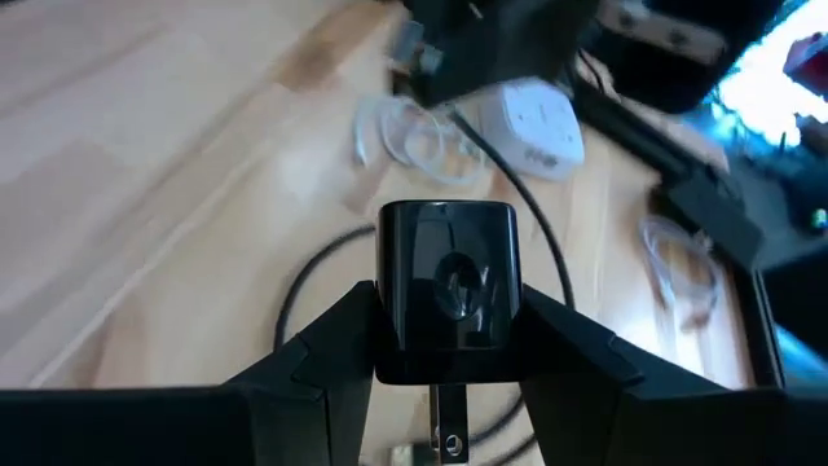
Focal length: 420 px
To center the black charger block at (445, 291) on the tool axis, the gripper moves 0.3 cm to the left and 1.3 cm up.
